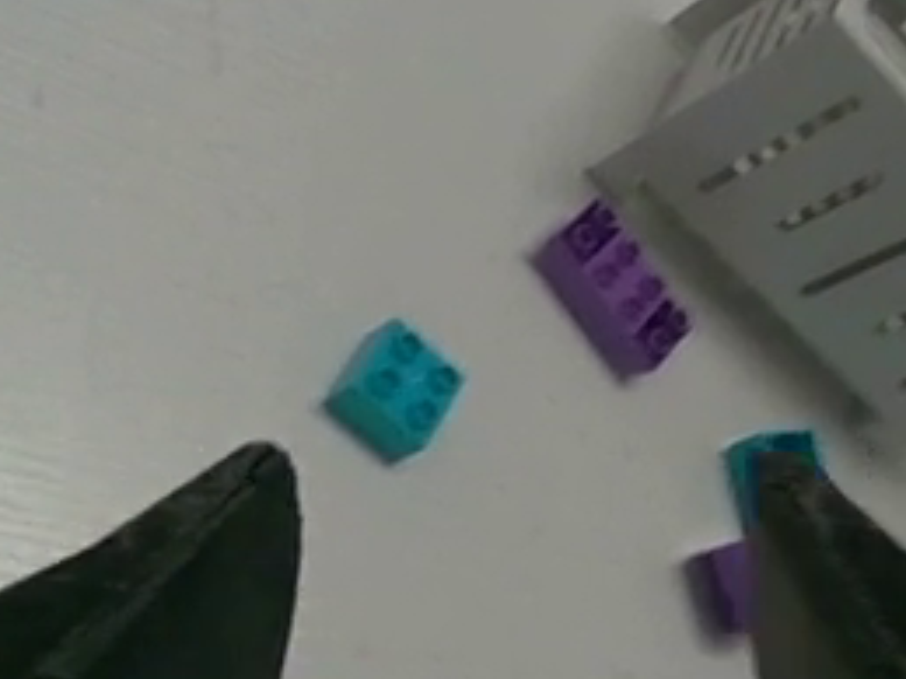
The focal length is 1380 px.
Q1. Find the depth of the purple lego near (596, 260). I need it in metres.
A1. 0.510 m.

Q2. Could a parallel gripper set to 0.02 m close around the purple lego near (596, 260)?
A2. No.

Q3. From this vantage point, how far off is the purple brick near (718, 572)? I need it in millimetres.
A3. 500 mm.

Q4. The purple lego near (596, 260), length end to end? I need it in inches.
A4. 2.4 in.

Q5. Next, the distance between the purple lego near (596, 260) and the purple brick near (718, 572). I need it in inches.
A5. 4.8 in.

